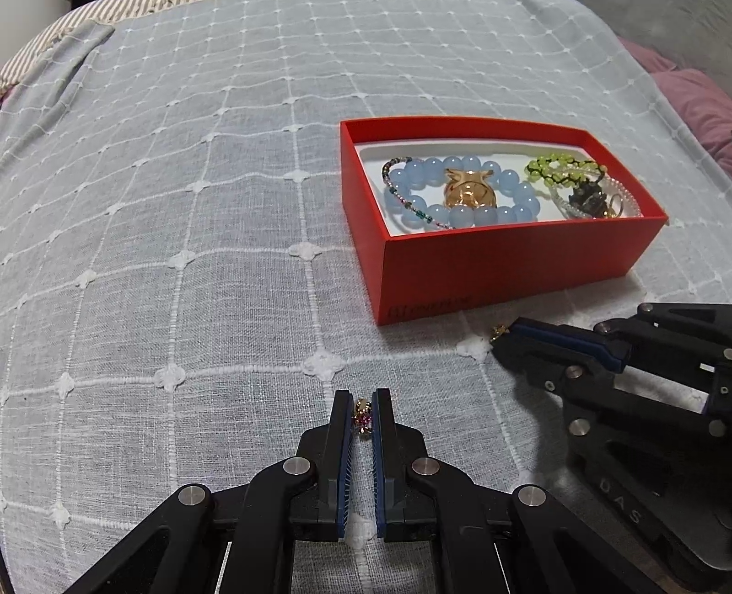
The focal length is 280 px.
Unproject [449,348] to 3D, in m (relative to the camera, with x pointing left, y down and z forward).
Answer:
(-0.037, 0.019, 0.140)

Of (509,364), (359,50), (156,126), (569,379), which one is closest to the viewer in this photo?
(569,379)

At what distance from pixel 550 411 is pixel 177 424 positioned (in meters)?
0.161

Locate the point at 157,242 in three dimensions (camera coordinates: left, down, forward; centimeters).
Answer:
(12.3, -3.7, 16.1)

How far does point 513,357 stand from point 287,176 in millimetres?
167

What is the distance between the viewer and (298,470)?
0.074m

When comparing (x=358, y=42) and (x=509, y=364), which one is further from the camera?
(x=358, y=42)

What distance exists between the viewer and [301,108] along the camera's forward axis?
0.248 m

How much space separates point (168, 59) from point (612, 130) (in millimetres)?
654

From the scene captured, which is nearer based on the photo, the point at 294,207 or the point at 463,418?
the point at 463,418

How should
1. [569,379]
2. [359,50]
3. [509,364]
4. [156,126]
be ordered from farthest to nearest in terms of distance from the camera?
[359,50], [156,126], [509,364], [569,379]

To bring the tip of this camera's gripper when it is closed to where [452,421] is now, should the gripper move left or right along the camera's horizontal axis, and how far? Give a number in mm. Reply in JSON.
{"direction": "right", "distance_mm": 35}

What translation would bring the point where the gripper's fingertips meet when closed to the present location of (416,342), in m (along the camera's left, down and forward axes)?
(-0.022, -0.019, 0.010)

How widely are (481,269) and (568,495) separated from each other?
0.351 ft

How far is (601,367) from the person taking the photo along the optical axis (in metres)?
0.093

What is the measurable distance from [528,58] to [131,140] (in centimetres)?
63.6

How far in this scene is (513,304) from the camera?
0.503 feet

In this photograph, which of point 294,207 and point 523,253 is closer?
point 523,253

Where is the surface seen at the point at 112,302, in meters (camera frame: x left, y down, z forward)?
(0.138, -0.002, 0.139)

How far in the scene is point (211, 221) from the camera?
0.560ft

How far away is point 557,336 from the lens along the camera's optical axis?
0.357ft

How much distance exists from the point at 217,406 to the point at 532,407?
0.439 ft

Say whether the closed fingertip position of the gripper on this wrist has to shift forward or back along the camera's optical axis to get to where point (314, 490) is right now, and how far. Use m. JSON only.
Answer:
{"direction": "back", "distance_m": 0.060}

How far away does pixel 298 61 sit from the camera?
0.309m

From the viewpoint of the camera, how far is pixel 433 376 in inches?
5.21

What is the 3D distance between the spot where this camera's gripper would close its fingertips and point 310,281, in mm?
57

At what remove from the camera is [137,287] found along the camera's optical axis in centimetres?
14.5
